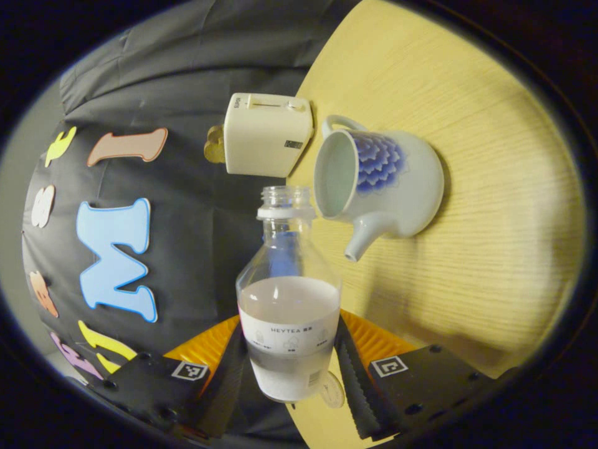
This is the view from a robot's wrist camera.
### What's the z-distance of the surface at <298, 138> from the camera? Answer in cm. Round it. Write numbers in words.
Thirty-one centimetres

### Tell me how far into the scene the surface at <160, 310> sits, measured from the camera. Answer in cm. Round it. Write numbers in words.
Forty centimetres

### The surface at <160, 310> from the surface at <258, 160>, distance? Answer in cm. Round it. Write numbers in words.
Fifty-one centimetres

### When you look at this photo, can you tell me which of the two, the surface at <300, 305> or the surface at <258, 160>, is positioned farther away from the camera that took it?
The surface at <258, 160>

